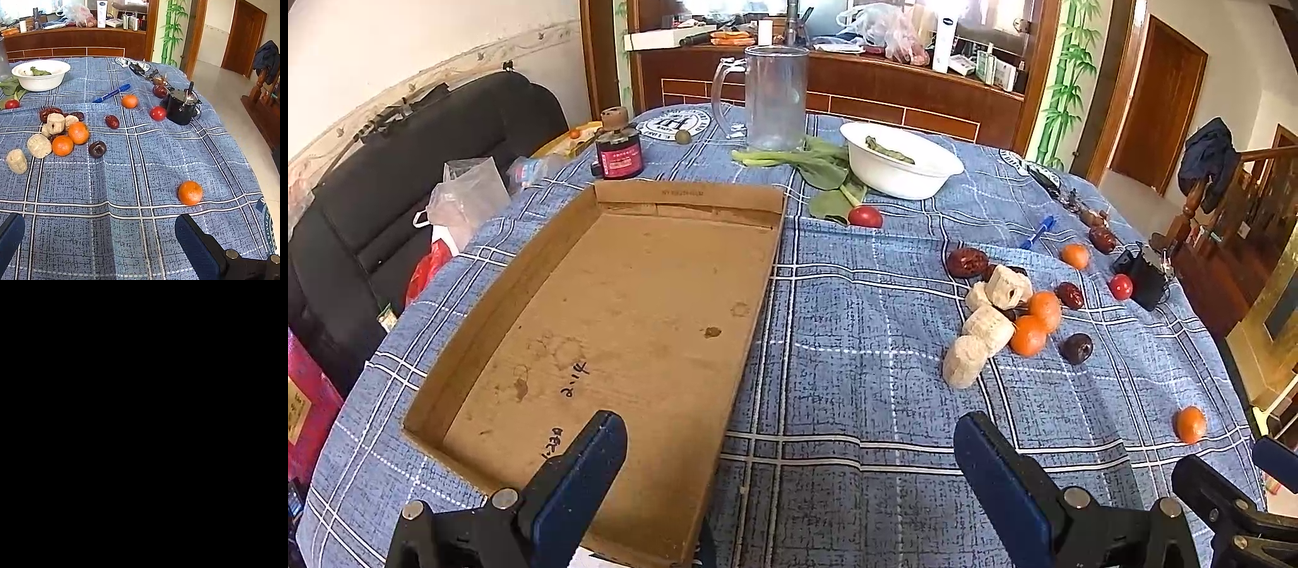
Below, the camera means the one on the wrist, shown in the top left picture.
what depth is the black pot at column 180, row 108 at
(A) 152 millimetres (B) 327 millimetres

B

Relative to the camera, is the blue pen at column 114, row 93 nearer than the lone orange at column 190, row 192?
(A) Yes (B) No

B

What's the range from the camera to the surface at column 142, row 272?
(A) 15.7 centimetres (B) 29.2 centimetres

A

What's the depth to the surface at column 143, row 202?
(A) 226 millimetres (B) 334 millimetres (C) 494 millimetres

A

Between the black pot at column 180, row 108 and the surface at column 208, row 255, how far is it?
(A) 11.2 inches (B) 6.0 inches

A

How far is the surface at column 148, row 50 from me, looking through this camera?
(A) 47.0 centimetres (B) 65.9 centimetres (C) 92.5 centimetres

C

